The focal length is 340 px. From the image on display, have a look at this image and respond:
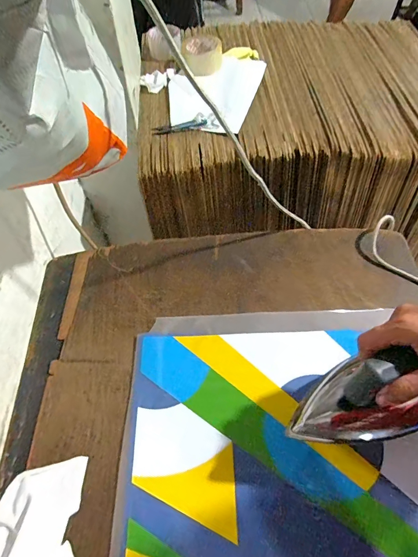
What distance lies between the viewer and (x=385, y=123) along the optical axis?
0.75 m

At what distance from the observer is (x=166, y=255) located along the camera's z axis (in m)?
0.63

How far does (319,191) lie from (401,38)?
1.885 feet

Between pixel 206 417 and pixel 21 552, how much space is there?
0.861 ft

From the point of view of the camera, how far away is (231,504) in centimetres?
42.3

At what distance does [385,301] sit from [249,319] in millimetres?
225

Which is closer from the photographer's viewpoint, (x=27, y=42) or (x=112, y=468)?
(x=27, y=42)

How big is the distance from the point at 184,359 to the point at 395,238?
451mm

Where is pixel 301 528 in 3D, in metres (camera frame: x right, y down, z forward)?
(0.112, 0.301, 0.410)

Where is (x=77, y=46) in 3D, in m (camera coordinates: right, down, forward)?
(-0.088, -0.156, 0.229)

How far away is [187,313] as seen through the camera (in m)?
0.57

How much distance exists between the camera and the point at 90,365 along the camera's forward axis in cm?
52.8

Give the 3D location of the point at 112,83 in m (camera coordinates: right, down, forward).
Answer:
(-0.103, -0.207, 0.360)

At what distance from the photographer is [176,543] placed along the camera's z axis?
40.3 centimetres

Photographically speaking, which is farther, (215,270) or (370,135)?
(370,135)

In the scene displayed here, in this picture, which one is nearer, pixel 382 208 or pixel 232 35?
pixel 382 208

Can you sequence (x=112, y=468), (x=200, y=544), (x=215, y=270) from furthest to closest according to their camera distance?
1. (x=215, y=270)
2. (x=112, y=468)
3. (x=200, y=544)

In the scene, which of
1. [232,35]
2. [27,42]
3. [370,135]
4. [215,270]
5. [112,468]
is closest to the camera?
[27,42]

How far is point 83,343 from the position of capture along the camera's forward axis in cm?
54.9

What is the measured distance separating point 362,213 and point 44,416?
776 mm

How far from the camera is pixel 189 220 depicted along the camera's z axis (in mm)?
789

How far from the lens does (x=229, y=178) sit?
730 millimetres

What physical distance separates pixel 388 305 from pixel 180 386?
0.35 metres
